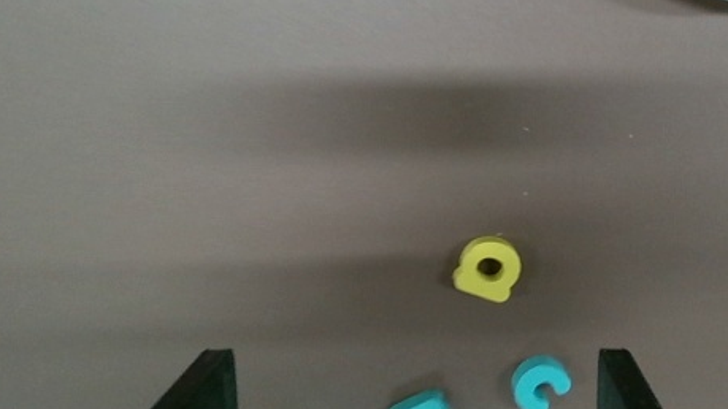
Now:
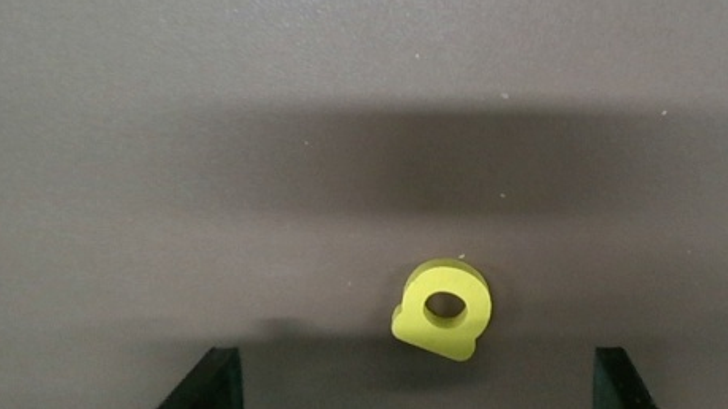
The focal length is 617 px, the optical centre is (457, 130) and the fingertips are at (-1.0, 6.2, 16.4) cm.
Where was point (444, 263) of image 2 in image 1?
[487, 239]
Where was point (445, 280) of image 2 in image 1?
[488, 251]
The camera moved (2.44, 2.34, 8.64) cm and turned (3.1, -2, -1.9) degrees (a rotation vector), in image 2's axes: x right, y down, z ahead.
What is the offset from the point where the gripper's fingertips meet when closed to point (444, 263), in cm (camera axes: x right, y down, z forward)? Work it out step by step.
Match in image 1: (487, 239)
Lens distortion: small
With the camera's turn undone = (487, 239) rotated by (-3.1, 2, 1.9) degrees = (505, 275)
Shift in x = 505 - 444 = 61 px
Pixels from centre = 505 - 457 = 48 px
Depth = (focal length * move right - pixels from centre * move ahead) / shift = (617 * 2.44 - 48 * 8.64) / 61 = (1505.48 - 414.72) / 61 = 1090.76 / 61 = 17.9 cm
Right of the camera = (x - centre x) * depth / focal length = (444 - 457) * 17.9 / 617 = -0.4 cm
Down from the camera = (y - centre y) * depth / focal length = (263 - 130) * 17.9 / 617 = 3.9 cm
From the fingertips = (right, down, depth) - fingertips = (-0.4, 3.9, 17.9) - (-1.0, 6.2, 16.4) = (0.6, -2.3, 1.5) cm
Between the fingers? no
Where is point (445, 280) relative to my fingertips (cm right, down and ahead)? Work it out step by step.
Match in image 1: (488, 251)
Lens distortion: small
With the camera's turn undone = (488, 251) rotated by (-3.1, 2, 1.9) degrees = (506, 288)
Shift in x = 506 - 445 = 61 px
Pixels from centre = 506 - 457 = 49 px
Depth = (focal length * move right - pixels from centre * move ahead) / shift = (617 * 2.44 - 49 * 8.64) / 61 = (1505.48 - 423.36) / 61 = 1082.12 / 61 = 17.7 cm
Right of the camera = (x - centre x) * depth / focal length = (445 - 457) * 17.7 / 617 = -0.3 cm
Down from the camera = (y - centre y) * depth / focal length = (280 - 130) * 17.7 / 617 = 4.3 cm
From the fingertips = (right, down, depth) - fingertips = (-0.3, 4.3, 17.7) - (-1.0, 6.2, 16.4) = (0.7, -1.9, 1.3) cm
Between the fingers? no
